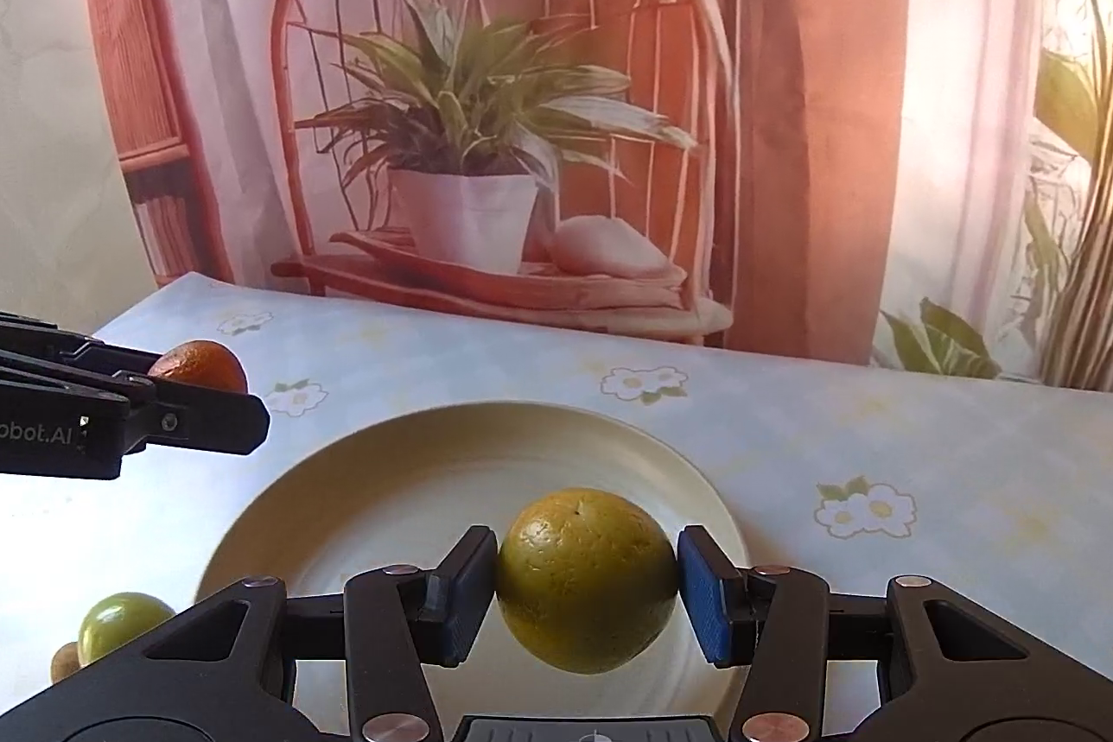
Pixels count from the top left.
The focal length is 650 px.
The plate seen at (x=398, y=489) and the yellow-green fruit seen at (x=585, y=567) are 6 inches apart.
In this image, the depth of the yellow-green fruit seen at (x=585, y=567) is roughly 5 inches.
